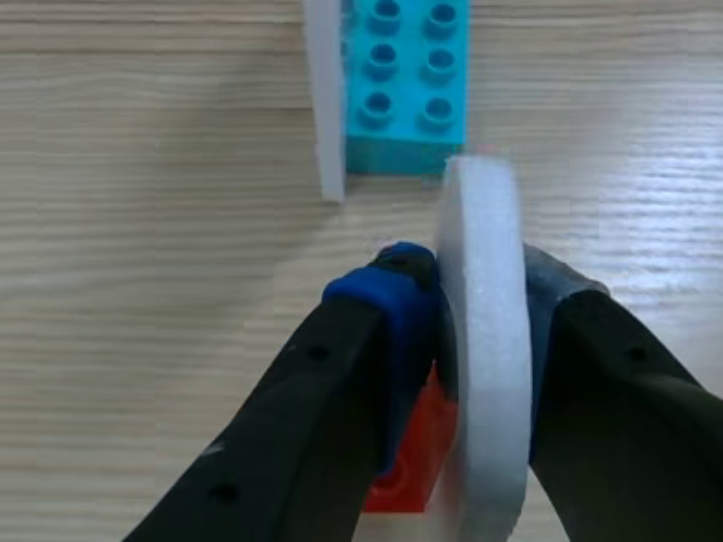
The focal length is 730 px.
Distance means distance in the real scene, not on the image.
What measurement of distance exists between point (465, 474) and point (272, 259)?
100 mm

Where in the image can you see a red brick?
(415, 465)

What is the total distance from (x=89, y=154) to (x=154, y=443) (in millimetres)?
87

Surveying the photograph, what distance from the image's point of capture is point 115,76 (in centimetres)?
22.4

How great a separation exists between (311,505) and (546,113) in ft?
0.51

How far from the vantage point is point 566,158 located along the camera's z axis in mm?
209

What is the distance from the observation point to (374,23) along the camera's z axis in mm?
196

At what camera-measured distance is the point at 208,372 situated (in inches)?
7.45

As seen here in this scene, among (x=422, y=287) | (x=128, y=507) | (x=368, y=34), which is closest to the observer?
(x=422, y=287)

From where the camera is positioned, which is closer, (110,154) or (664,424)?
(664,424)

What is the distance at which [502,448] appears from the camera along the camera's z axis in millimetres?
112

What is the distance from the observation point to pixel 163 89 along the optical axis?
0.22m

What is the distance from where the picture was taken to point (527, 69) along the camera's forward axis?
22.0 centimetres

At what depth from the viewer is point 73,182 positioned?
211 millimetres

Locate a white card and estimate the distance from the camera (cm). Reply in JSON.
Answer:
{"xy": [483, 402], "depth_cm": 11.1}

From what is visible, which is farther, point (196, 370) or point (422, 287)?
point (196, 370)

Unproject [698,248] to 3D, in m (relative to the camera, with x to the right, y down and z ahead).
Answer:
(0.093, -0.006, 0.196)

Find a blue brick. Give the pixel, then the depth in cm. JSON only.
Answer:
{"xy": [409, 67], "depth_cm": 19.4}

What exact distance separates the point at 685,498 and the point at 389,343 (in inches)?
2.22

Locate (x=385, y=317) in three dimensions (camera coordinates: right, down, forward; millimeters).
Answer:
(4, 8, 129)
